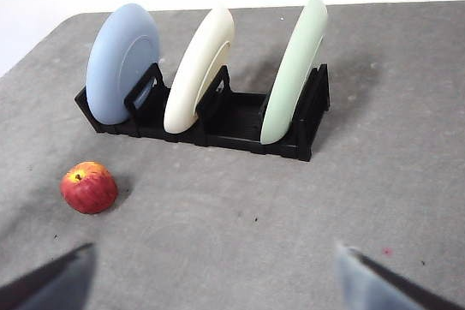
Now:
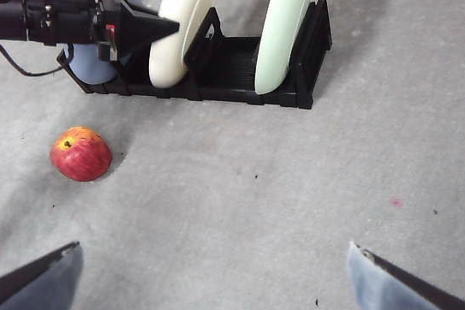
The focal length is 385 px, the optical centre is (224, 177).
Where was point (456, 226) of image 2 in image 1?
[442, 277]
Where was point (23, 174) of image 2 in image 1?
[28, 203]
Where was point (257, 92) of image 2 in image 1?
[261, 142]
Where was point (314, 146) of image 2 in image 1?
[312, 195]
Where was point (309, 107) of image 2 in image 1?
[308, 159]
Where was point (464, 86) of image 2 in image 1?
[449, 151]
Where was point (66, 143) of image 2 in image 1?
[77, 176]
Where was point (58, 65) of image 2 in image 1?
[74, 105]
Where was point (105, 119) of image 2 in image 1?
[114, 157]
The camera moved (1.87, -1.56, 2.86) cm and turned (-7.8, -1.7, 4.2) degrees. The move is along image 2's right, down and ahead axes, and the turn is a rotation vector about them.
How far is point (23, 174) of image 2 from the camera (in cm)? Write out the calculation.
Same point in image 1: (28, 203)
Lens distortion: small
Corrected for the turn = (28, 203) rotated by (7.8, 1.7, -4.2) degrees = (43, 164)
Parallax in x = 43 − 23 = 20 px
Pixels from centre = 43 − 224 = -181 px
Depth = (focal length × move right − pixels from centre × move ahead) ÷ parallax = (385 × 1.87 − (-181) × 2.86) ÷ 20 = (719.95 − (-517.66)) ÷ 20 = 1237.61 ÷ 20 = 61.9 cm
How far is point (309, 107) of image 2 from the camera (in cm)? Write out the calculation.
Same point in image 1: (308, 159)
Lens distortion: small
Corrected for the turn = (308, 159) rotated by (7.8, 1.7, -4.2) degrees = (318, 99)
Parallax in x = 318 − 309 = 9 px, too small to triangulate
Estimated depth ≈ 49.5 cm
